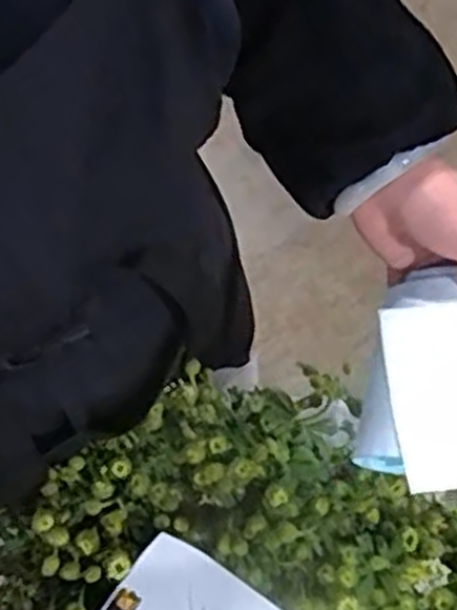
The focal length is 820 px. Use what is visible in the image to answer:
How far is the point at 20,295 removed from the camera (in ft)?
1.063

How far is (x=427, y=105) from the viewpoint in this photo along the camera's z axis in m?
0.421

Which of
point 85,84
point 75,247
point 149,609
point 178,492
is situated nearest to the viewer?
point 85,84

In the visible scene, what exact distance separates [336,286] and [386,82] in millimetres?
1042

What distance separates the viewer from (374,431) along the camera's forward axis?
0.470m

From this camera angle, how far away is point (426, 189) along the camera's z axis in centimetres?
42.4

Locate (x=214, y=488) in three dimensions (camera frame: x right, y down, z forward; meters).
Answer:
(-0.009, 0.126, 0.554)

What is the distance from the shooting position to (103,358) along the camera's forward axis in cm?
46.6

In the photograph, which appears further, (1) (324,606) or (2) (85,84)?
(1) (324,606)

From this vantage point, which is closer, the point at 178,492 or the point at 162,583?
the point at 162,583

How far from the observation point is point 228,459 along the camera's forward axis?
0.556 meters

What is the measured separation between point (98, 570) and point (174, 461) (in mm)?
94

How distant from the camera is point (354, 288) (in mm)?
1443

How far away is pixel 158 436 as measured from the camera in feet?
1.903

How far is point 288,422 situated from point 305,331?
0.868 meters

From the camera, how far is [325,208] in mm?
455

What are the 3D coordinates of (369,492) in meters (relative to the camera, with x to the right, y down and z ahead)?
(0.097, 0.129, 0.559)

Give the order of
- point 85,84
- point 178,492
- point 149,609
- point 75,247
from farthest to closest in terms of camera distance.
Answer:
point 178,492
point 149,609
point 75,247
point 85,84

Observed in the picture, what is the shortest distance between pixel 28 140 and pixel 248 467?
0.331m

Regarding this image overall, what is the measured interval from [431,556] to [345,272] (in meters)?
0.930

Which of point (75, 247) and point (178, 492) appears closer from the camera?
point (75, 247)

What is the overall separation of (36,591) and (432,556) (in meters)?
0.274

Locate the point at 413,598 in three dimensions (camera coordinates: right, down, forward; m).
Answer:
(0.126, 0.199, 0.542)
